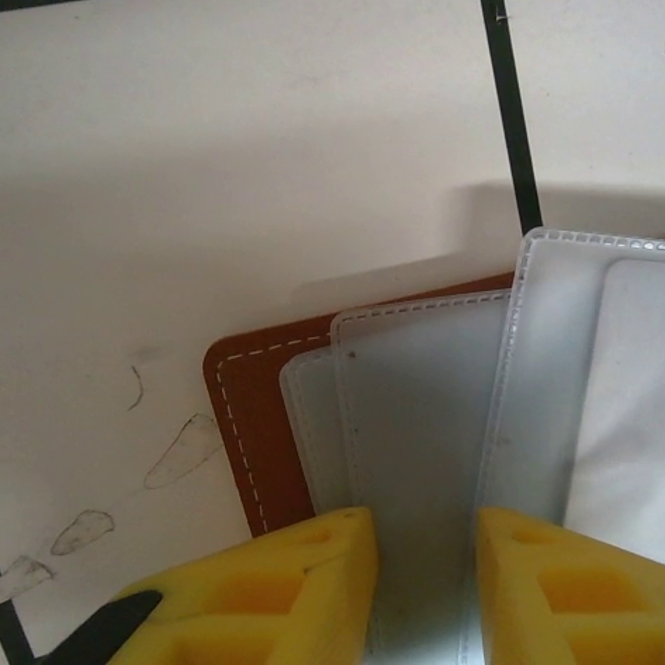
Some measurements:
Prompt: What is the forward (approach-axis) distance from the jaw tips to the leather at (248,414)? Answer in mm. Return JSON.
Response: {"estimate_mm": 7}

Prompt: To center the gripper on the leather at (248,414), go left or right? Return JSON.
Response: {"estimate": "left"}

